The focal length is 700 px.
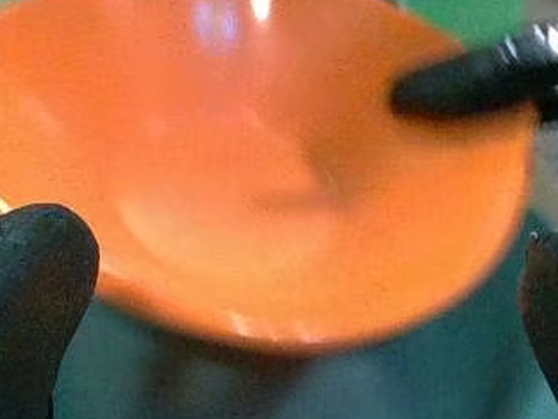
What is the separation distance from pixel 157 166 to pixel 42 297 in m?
0.18

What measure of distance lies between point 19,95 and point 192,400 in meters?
0.12

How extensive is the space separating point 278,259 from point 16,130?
0.09 meters

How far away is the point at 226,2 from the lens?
28.0 centimetres

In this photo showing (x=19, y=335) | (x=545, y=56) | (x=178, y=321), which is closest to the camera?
(x=19, y=335)

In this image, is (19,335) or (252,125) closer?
(19,335)

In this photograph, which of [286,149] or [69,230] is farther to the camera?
[286,149]

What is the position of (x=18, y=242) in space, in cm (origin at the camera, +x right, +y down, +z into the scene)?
(-2.9, 0.4, 7.8)

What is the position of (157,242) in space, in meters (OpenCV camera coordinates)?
(-0.041, 0.011, 0.234)

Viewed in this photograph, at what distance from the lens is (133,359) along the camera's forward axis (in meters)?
0.25

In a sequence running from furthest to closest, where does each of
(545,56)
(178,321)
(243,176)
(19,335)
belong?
(243,176), (545,56), (178,321), (19,335)

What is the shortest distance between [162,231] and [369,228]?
0.07 metres

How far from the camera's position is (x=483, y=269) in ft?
0.60

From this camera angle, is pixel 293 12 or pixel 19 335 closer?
pixel 19 335

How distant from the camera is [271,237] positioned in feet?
0.80

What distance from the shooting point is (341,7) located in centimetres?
27.8

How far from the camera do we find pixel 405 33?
0.870ft

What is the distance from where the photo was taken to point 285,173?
26.9cm

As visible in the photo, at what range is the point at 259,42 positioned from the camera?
0.28 meters

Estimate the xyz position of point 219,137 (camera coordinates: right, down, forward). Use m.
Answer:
(-0.024, -0.028, 0.276)

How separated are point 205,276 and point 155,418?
0.05 meters

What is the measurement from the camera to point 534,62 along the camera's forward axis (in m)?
0.22

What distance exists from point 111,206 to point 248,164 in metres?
0.06
